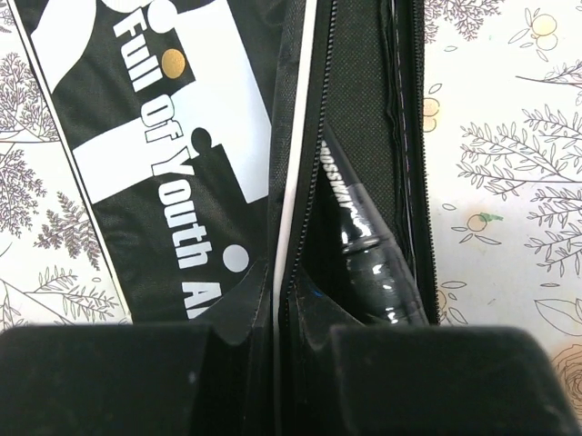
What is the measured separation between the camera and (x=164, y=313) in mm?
184

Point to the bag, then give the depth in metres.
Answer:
(164, 136), 0.184 metres

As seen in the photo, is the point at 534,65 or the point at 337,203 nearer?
the point at 337,203

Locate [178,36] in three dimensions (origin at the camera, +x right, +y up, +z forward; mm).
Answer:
(-54, 95, 182)

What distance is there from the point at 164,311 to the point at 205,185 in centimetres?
6.8

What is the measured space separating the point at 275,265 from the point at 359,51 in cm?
10.7

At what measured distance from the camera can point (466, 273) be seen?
0.542 feet

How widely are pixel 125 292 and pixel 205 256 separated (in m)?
0.048

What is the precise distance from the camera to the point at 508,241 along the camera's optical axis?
163 millimetres

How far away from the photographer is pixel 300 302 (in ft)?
0.313

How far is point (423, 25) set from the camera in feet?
0.528

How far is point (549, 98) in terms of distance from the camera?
0.159m

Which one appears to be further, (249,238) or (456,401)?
(249,238)

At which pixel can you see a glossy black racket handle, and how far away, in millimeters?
[366, 252], 122 millimeters

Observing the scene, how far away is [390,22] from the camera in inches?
6.26

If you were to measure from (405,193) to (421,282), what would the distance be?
4.2cm

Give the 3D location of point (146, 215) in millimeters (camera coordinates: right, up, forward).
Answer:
(-71, 3, 185)

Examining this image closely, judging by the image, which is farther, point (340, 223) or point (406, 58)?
point (406, 58)

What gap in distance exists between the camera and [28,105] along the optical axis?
19.2cm
